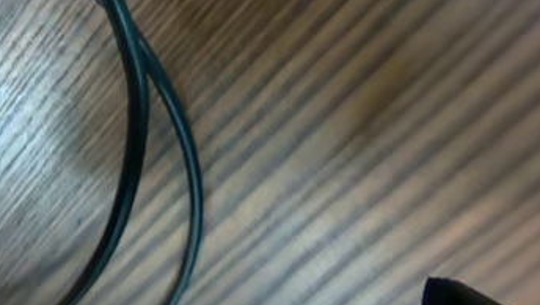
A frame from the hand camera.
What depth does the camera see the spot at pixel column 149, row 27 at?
0.113m
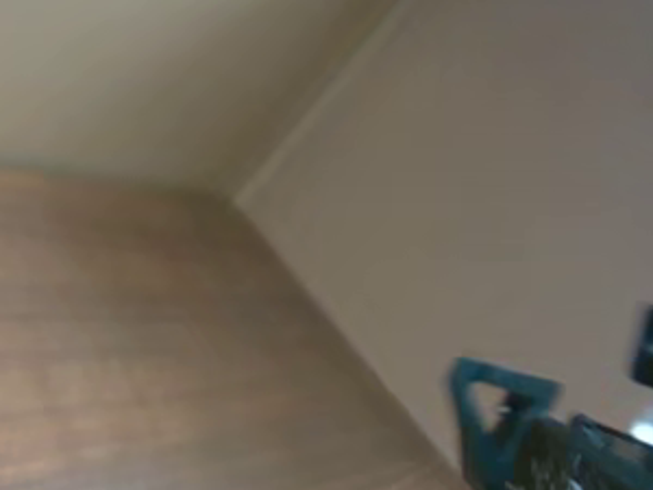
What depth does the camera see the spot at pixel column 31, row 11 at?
0.663m
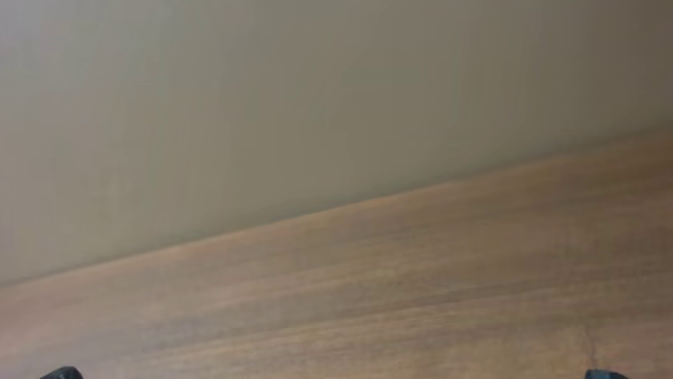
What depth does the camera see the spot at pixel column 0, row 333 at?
0.660m
